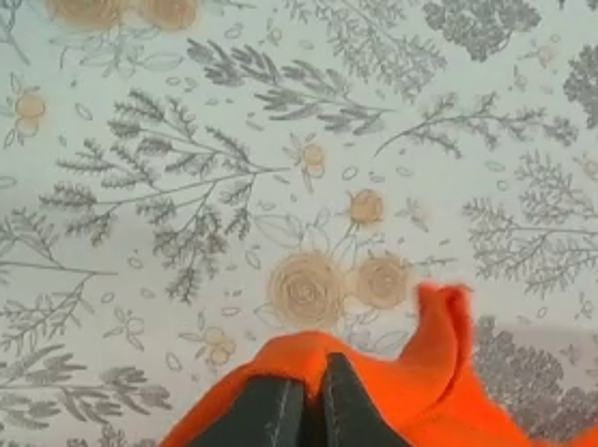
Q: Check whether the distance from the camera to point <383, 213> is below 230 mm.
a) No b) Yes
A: a
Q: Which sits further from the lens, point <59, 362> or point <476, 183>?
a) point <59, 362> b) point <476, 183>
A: b
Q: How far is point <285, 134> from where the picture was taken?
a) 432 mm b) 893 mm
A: a
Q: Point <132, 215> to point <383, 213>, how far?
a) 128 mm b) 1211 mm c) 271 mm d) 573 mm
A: a
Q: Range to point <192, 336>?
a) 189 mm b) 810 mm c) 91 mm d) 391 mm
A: d
